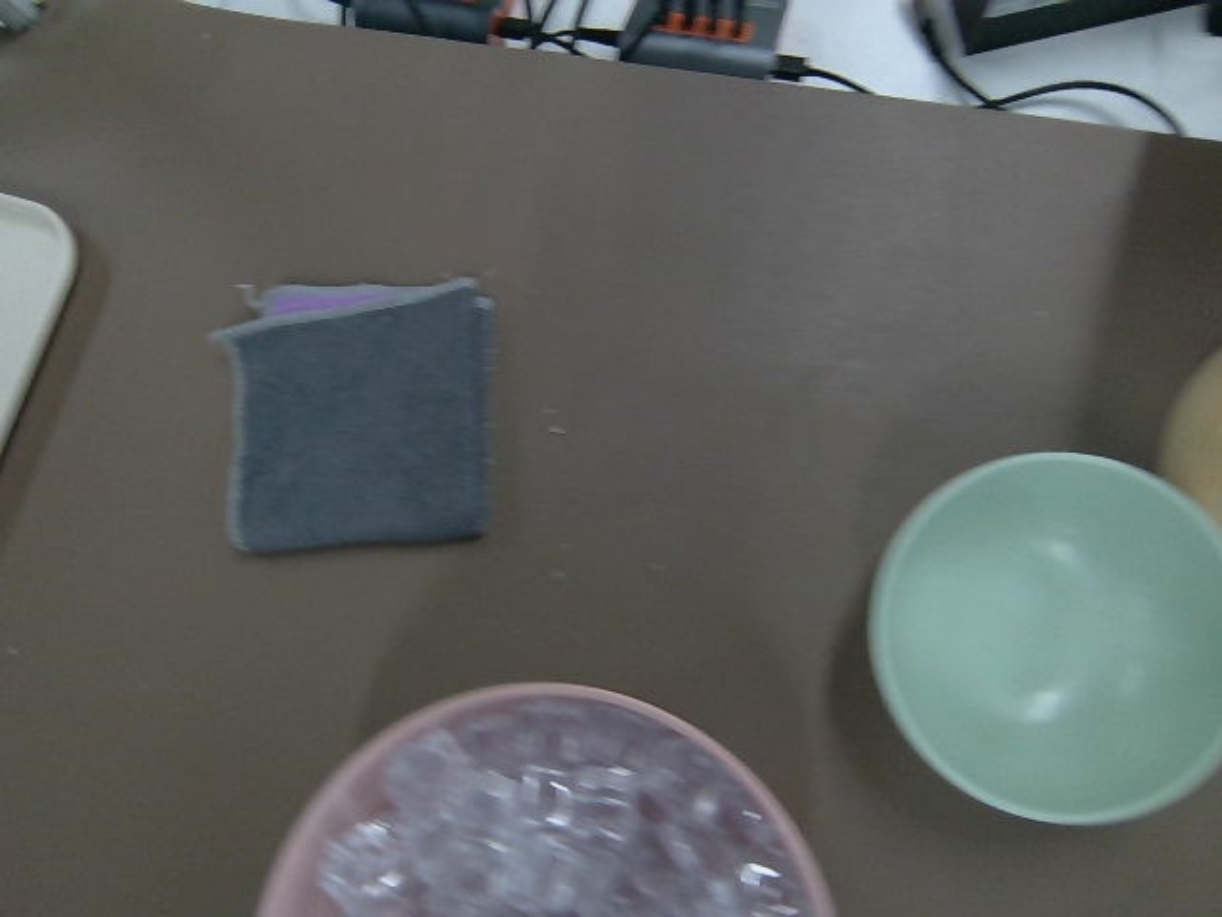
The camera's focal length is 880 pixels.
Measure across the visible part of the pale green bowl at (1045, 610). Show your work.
Real size: about 13.2 cm
Edges: (1045, 453), (1045, 820)
Apparent size = 820 - 453 = 367 px
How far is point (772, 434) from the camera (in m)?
0.407
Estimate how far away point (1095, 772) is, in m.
0.333
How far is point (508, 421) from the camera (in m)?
0.425
